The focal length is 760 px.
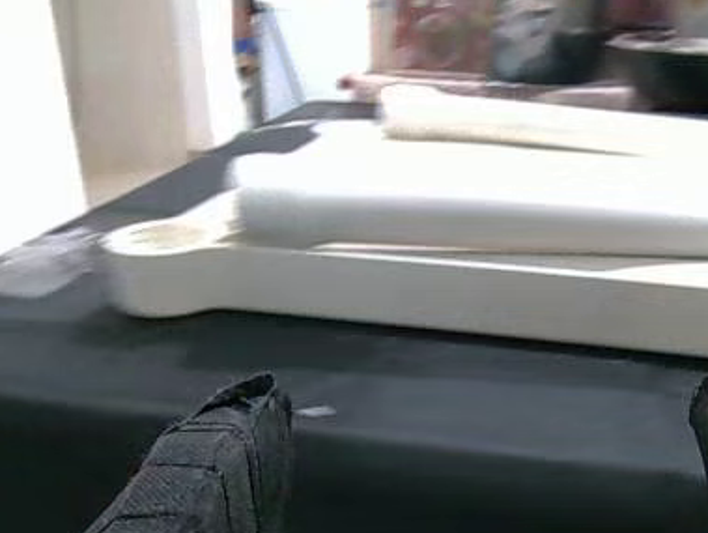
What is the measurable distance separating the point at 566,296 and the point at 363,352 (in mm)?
98

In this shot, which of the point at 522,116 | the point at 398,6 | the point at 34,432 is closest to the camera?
the point at 34,432

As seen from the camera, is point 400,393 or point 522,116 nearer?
point 400,393

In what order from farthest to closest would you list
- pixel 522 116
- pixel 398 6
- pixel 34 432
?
pixel 398 6, pixel 522 116, pixel 34 432

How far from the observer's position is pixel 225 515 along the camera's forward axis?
0.077m

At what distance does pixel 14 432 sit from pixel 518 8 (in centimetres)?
123.9

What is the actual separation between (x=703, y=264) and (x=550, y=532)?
16.0 cm

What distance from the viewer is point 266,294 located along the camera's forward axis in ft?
1.263

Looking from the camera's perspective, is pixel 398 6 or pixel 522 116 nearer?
pixel 522 116

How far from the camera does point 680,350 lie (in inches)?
13.15

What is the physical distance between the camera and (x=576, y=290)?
340mm

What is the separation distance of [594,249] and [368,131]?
0.364 meters

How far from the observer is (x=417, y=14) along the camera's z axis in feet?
4.539

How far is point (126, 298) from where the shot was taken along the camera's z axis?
1.285 ft

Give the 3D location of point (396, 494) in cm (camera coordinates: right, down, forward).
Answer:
(1.6, 8.4, 27.2)

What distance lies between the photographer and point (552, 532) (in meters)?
0.258

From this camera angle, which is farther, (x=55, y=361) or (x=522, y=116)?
(x=522, y=116)

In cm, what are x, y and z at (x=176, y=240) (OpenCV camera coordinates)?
(-9.0, -1.2, 39.9)

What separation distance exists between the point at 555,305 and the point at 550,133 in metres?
0.310

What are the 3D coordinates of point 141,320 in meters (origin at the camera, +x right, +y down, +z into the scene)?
(-0.106, 0.028, 0.391)

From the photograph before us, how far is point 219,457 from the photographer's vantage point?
0.081m

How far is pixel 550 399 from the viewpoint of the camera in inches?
12.11

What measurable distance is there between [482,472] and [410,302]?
11.4cm
